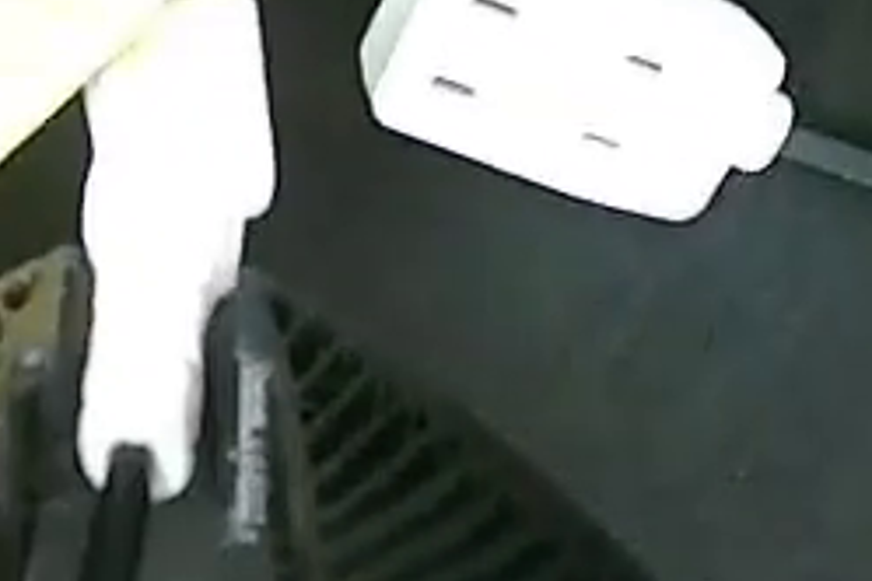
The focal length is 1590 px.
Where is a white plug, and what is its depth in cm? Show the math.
Location: (183, 120)
Edge pixels: (81, 234), (242, 239)
Span in pixels = sqrt((242 - 81)^2 + (239 - 234)^2) = 161 px
True span ≈ 1.4 cm
Distance = focal length * true span / span in pixels = 1590 * 1.4 / 161 = 13.8 cm
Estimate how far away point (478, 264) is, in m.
0.232
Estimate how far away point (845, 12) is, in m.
0.215
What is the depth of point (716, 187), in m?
0.226
